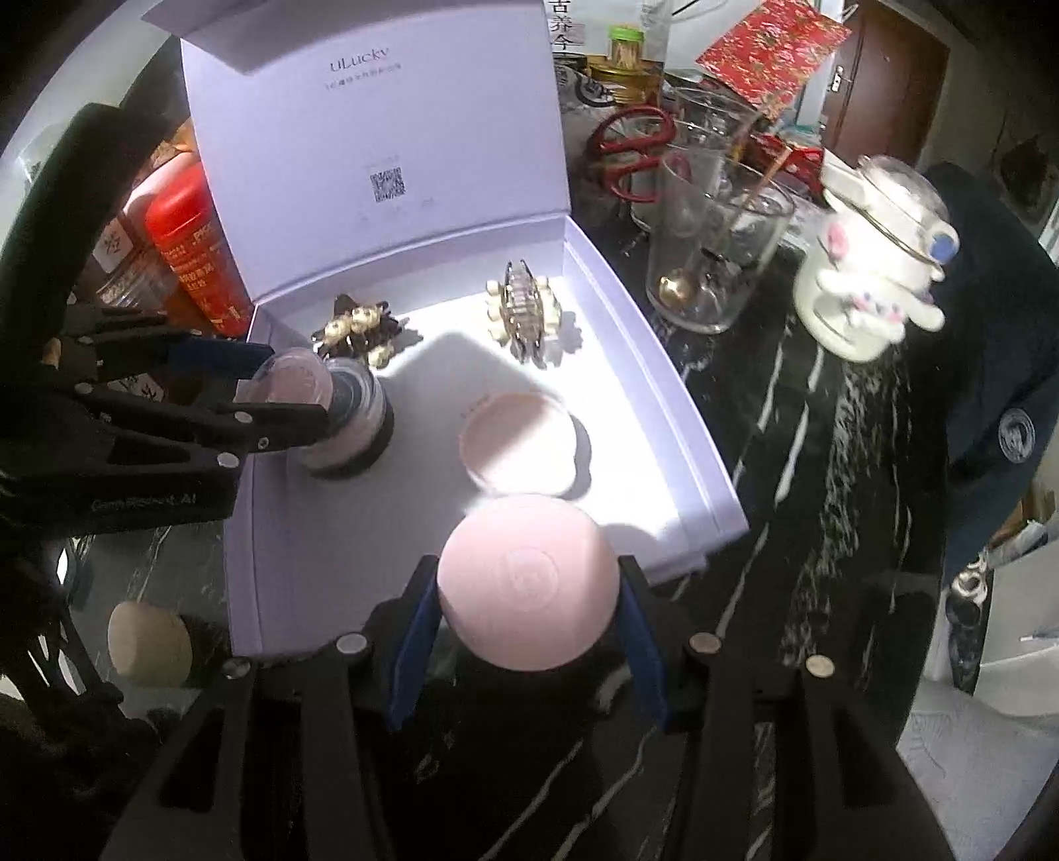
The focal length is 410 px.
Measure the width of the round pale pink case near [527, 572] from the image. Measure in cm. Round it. 5 cm
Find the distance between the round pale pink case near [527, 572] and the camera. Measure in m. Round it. 0.10 m
